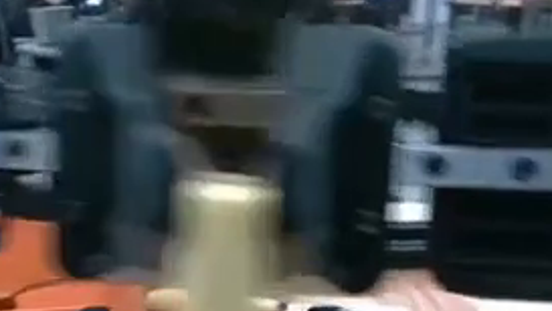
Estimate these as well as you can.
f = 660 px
Q1. Compute the depth of the spot at pixel <17, 283> in camera coordinates. (Unit: cm) Answer in JSON.
A1. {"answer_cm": 54.2}

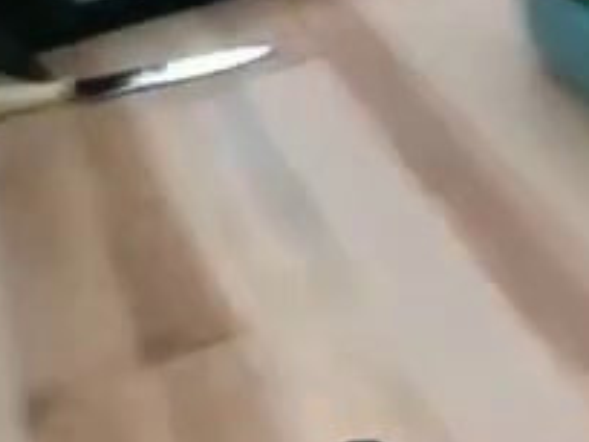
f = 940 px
Q2. Compute the depth of the spot at pixel <122, 36> in camera coordinates. (Unit: cm) Answer in JSON.
A2. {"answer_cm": 58.9}

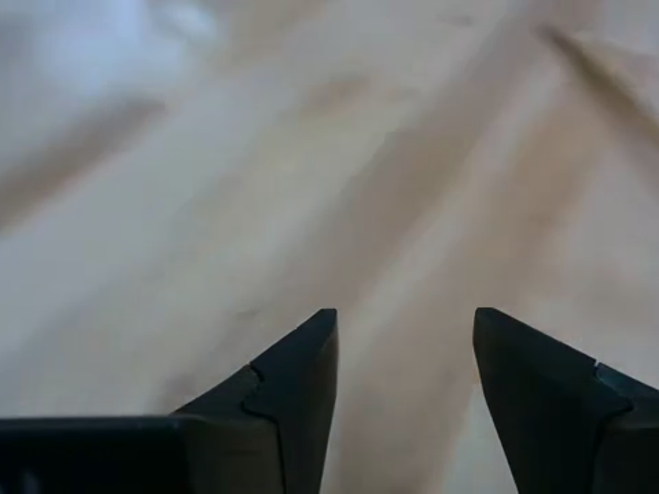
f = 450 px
Q3. Compute the depth of the spot at pixel <648, 128> in camera coordinates. (Unit: cm) Answer in JSON.
A3. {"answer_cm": 21.1}

